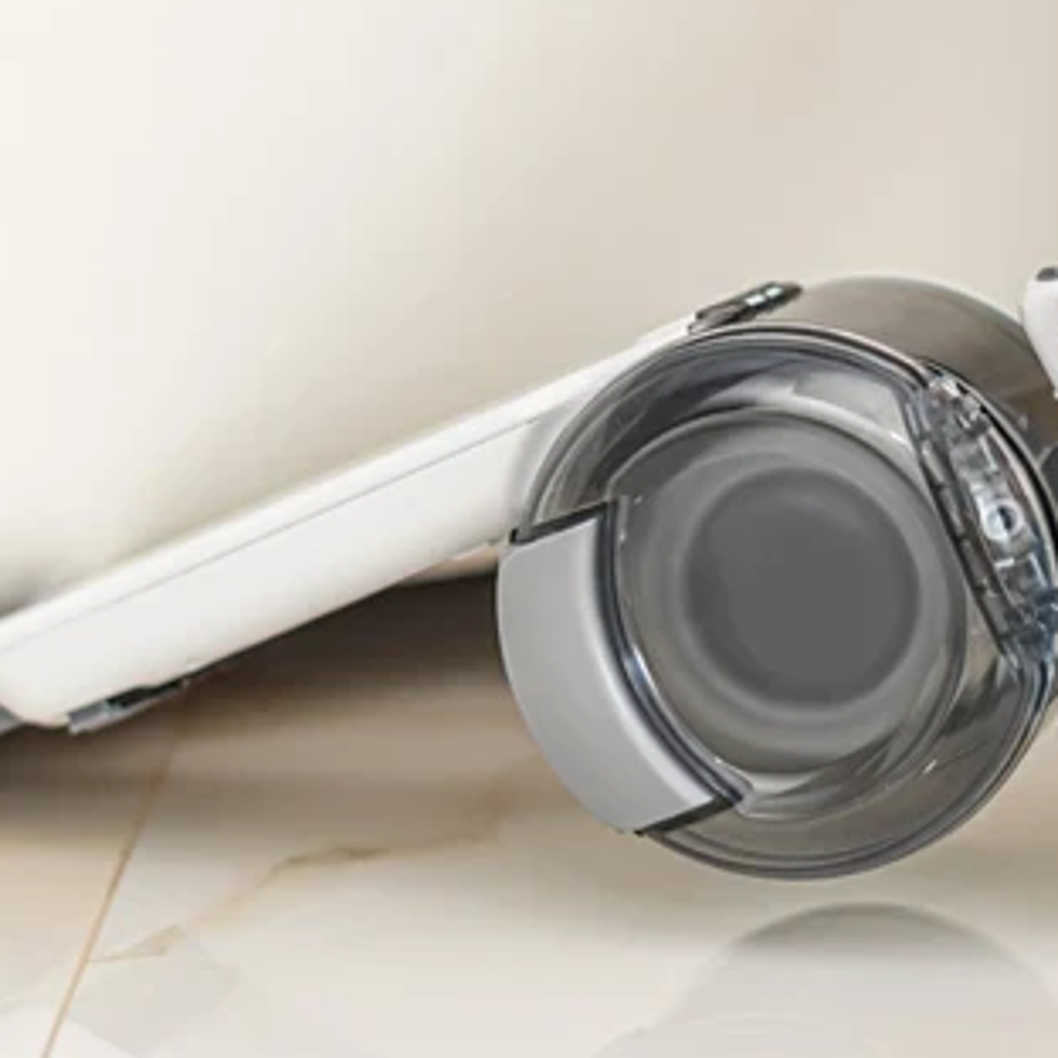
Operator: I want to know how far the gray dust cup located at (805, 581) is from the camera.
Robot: 957 millimetres
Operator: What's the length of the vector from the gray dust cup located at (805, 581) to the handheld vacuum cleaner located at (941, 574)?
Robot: 32 millimetres
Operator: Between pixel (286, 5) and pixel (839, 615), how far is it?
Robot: 246 millimetres
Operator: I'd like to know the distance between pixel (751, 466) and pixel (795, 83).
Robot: 273 millimetres
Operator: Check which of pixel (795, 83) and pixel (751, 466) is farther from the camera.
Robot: Pixel (795, 83)
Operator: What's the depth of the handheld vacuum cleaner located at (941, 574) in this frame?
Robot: 945 millimetres
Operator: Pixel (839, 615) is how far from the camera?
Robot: 957 millimetres
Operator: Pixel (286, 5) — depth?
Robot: 1107 millimetres
